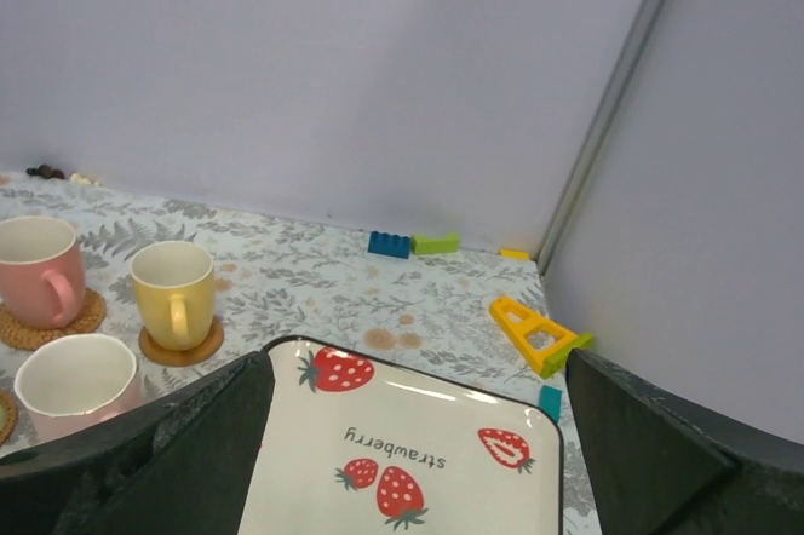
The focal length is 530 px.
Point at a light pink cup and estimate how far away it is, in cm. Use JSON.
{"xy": [29, 248], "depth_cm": 54.9}
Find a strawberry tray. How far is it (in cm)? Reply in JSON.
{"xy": [407, 484], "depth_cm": 51.9}
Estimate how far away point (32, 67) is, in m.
0.697
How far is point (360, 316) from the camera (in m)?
0.692
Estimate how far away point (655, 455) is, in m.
0.093
